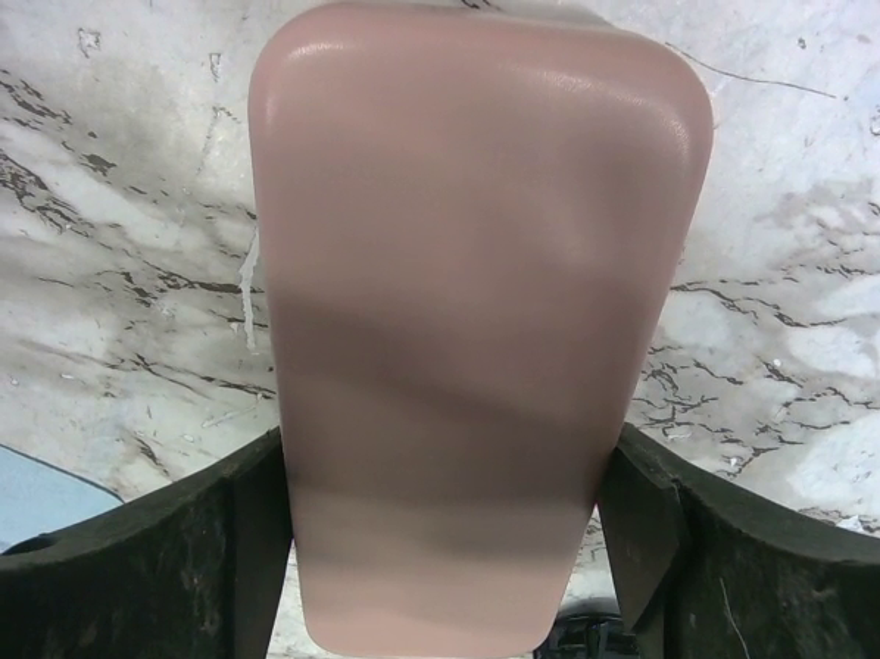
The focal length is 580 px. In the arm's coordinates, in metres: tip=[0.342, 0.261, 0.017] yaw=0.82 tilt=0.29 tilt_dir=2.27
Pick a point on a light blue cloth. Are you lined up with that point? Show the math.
Light blue cloth: pixel (44, 499)
Spot straight below the gripper: (447, 426)
Error right in the image ~ -0.115 m
Error up in the image ~ -0.026 m
Image right, in the arm's axes = (cos(yaw), sin(yaw)) = (cos(0.82), sin(0.82)) = (0.682, 0.731)
Image up, in the arm's axes = (-sin(yaw), cos(yaw)) = (-0.731, 0.682)
Move = error right * image right + error up * image up = -0.115 * (0.682, 0.731) + (-0.026) * (-0.731, 0.682) = (-0.059, -0.102) m
Goal = tip + move = (0.342, 0.261) + (-0.059, -0.102) = (0.283, 0.159) m
Length of the move = sqrt((-0.059)**2 + (-0.102)**2) = 0.118 m
Lined up (within 0.02 m)? 0.118 >= 0.02, so no
